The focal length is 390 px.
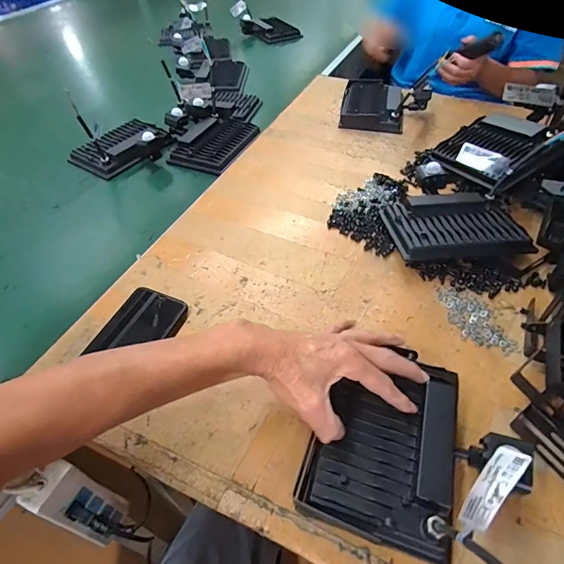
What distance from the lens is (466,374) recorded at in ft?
1.43

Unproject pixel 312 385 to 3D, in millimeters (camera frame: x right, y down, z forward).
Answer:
(26, 91, 340)

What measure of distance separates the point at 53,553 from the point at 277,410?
1.01 metres

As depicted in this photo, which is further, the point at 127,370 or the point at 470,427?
the point at 470,427

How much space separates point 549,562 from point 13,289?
711 mm

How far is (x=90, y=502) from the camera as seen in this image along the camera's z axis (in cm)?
51.9

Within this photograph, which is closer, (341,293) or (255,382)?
(255,382)

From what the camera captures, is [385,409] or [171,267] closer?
[385,409]

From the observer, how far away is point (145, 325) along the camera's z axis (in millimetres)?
472

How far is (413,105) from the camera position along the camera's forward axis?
0.86 m

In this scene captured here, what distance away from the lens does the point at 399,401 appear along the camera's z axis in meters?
0.37

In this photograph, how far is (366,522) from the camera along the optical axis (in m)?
0.33

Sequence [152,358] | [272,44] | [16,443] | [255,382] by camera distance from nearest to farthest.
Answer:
[16,443]
[152,358]
[255,382]
[272,44]

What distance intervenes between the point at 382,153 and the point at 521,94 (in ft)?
0.79

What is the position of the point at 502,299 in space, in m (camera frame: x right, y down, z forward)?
(0.286, 0.023, 0.507)

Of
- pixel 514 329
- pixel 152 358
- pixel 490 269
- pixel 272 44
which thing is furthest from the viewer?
pixel 272 44

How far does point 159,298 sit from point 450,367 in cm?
35.6

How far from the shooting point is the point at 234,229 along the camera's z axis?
59.8cm

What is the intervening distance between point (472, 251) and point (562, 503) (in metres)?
0.32

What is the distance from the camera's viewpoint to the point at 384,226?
59.5cm

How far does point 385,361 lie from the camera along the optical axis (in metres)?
0.39

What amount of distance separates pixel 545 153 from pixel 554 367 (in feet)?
1.21

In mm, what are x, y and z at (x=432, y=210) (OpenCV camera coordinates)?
(223, -106, 575)
